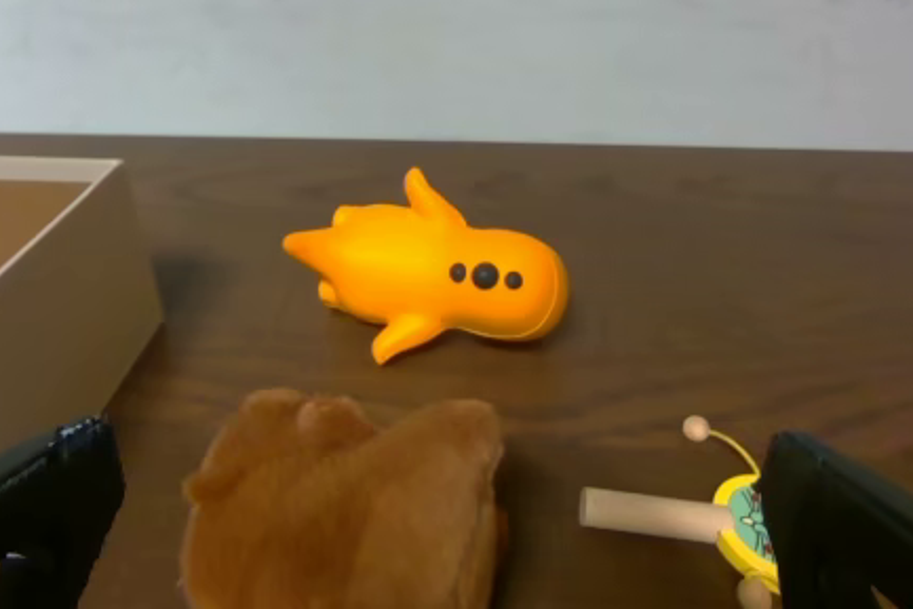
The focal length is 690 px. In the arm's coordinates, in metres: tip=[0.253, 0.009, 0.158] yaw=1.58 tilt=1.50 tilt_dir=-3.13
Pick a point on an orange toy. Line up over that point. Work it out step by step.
Orange toy: pixel (439, 272)
Spot straight below the gripper: below the picture
Offset right in the picture: about -0.006 m
Offset up in the picture: about 0.224 m
Picture right, in the arm's axes = (cos(yaw), sin(yaw)) = (cos(1.58), sin(1.58)) = (-0.009, 1.000)
Picture up, in the arm's axes = (-sin(yaw), cos(yaw)) = (-1.000, -0.009)
Move = offset right * picture right + offset up * picture up = -0.006 * (-0.009, 1.000) + 0.224 * (-1.000, -0.009) = (-0.224, -0.008) m
New position = tip + move = (0.253, 0.009) + (-0.224, -0.008) = (0.029, 0.001) m
Distance to move = sqrt((-0.224)^2 + (-0.008)^2) = 0.224 m
Already lined up (within 0.02 m)? 0.224 >= 0.02, so no
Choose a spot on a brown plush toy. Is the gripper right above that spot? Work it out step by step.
Brown plush toy: pixel (346, 496)
Spot straight below the gripper: below the picture
Offset right in the picture: about -0.033 m
Offset up in the picture: about 0.076 m
Picture right, in the arm's axes = (cos(yaw), sin(yaw)) = (cos(1.58), sin(1.58)) = (-0.009, 1.000)
Picture up, in the arm's axes = (-sin(yaw), cos(yaw)) = (-1.000, -0.009)
Move = offset right * picture right + offset up * picture up = -0.033 * (-0.009, 1.000) + 0.076 * (-1.000, -0.009) = (-0.076, -0.034) m
New position = tip + move = (0.253, 0.009) + (-0.076, -0.034) = (0.177, -0.025) m
Distance to move = sqrt((-0.076)^2 + (-0.034)^2) = 0.083 m
Lined up (within 0.02 m)? 0.083 >= 0.02, so no
